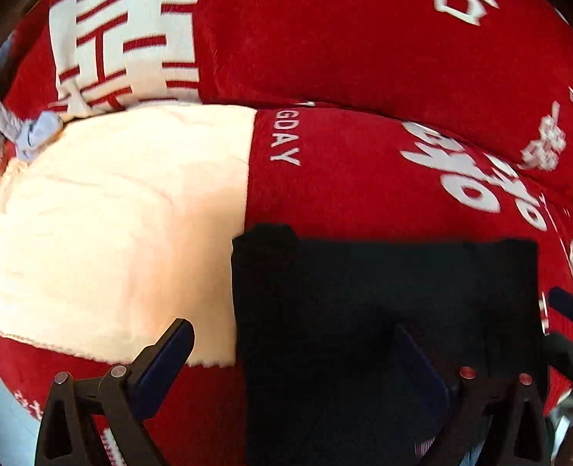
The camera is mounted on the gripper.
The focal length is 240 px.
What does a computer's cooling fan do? It moves air through the computer to carry heat away from its parts.
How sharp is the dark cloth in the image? Rather blurry
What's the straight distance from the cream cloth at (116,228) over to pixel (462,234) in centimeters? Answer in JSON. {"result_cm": 37.6}
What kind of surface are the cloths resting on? They are resting on red fabric with white lettering and patterns.
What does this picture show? A folded dark cloth and a cream cloth lie on red fabric with white printed designs, with dark gripper fingers in the foreground.
